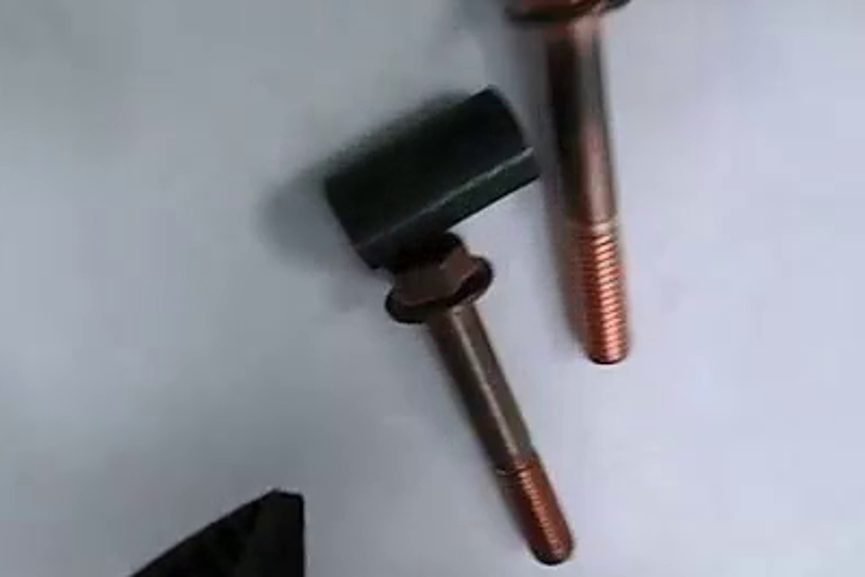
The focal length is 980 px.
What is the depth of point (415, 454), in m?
0.201
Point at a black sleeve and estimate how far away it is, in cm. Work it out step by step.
Pixel: (432, 178)
Endpoints: (343, 229), (517, 119)
Size in the image = √((517 − 343)² + (229 − 119)²) = 206 px
Real size ≈ 3.6 cm
Distance from the camera = focal length × real size ÷ size in the image = 980 × 3.6 ÷ 206 = 17.1 cm
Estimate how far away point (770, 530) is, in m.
0.216
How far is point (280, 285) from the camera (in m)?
0.186
